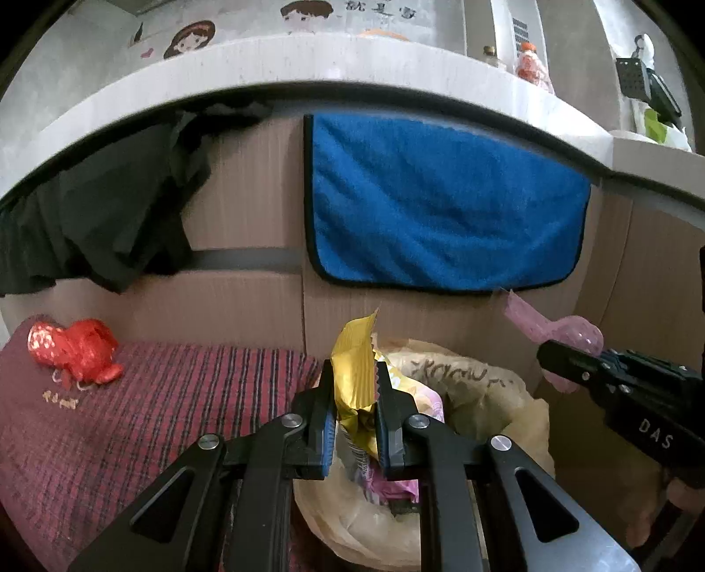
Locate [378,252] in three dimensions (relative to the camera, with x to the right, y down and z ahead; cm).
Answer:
(2.3, -4.2, 25.0)

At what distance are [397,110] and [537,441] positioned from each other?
1.102 ft

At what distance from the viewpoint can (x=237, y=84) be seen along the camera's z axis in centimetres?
16.2

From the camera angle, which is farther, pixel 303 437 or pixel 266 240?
pixel 266 240

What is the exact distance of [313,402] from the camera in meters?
0.085

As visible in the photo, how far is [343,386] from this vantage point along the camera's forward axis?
7.9 cm

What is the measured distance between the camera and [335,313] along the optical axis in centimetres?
29.3

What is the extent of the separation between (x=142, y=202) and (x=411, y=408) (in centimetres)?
25.9

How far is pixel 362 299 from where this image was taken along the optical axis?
11.37 inches

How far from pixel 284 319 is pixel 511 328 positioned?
30.0 centimetres

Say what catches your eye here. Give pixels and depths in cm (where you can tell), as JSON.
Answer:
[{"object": "chip packet", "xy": [355, 374], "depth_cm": 8.4}, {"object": "crumpled red wrapper", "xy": [75, 350]}, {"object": "blue towel", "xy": [441, 203], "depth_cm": 23.7}, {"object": "trash bag", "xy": [476, 387], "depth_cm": 27.3}, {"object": "striped cloth", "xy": [176, 396], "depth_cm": 22.3}]

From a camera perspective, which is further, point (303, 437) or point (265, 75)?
point (265, 75)

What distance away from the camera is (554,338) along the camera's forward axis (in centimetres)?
13.3

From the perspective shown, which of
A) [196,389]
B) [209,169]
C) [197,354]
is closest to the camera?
[209,169]

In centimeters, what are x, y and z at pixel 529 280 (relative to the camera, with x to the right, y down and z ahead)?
(21.9, -2.1, 28.5)

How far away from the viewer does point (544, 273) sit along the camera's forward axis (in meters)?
0.283

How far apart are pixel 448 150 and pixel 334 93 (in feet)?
0.386

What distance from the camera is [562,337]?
0.420 feet
